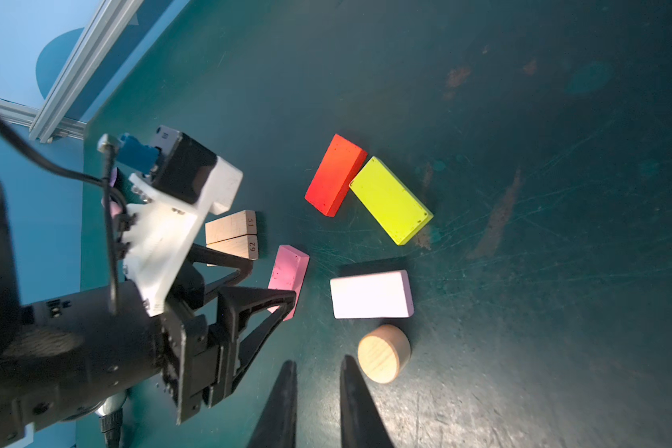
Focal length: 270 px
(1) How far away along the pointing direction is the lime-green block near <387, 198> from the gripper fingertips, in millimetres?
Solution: Estimated 122 mm.
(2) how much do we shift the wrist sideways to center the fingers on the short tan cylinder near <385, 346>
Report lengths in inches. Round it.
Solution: Around 2 in to the right.
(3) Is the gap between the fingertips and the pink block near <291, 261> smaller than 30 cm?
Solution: Yes.
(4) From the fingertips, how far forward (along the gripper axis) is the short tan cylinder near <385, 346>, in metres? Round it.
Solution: The short tan cylinder near <385, 346>: 0.06 m.
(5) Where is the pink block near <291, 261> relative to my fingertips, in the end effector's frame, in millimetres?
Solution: Shift 15 mm to the left, 56 mm down and 144 mm forward.
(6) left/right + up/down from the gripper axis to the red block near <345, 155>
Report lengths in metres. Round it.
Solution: In the gripper's frame, pointing the fingers straight at the red block near <345, 155> calls for a shift of 0.03 m to the right and 0.03 m up.
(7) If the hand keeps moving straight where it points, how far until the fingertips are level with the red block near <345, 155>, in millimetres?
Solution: 158 mm more.
